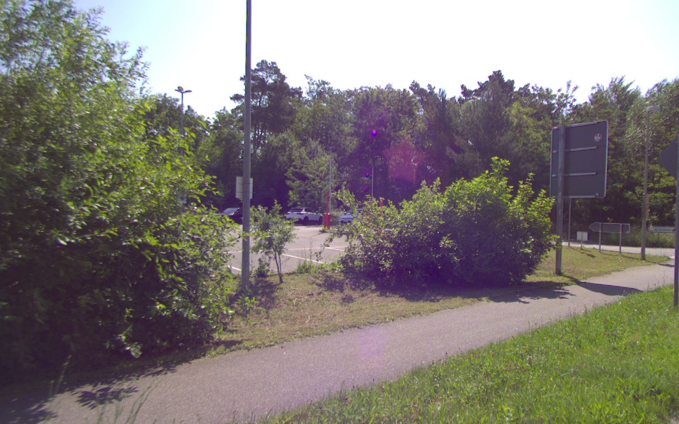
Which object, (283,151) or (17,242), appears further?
(283,151)

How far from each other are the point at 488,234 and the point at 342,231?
4170 mm

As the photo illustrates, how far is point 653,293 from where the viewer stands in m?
8.17

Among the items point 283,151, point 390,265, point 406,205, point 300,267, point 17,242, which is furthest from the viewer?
point 283,151

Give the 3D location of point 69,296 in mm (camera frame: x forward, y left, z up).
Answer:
(4784, 2949, -888)

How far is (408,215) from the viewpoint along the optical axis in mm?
11054

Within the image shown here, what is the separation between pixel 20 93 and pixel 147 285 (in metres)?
2.57

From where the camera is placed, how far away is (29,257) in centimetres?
409

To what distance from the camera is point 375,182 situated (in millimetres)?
40571

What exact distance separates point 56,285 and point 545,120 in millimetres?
40077

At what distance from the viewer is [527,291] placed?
31.8 feet

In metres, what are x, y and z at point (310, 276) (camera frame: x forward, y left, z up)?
(10.12, 0.68, -1.48)

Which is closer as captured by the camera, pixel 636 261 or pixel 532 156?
pixel 636 261

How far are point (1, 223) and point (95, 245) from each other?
89 centimetres

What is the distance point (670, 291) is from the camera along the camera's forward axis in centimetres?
822

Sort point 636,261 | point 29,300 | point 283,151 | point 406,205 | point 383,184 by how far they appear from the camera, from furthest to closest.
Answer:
point 283,151 > point 383,184 > point 636,261 > point 406,205 > point 29,300

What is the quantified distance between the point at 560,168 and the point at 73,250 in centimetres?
1321

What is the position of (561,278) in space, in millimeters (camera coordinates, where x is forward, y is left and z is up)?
(11827, -6345, -1809)

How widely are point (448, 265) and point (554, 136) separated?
20.2 ft

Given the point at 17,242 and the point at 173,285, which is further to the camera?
the point at 173,285

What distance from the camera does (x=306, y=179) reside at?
48375mm

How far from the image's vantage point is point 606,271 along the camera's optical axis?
42.7ft

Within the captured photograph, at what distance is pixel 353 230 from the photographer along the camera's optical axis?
11590mm
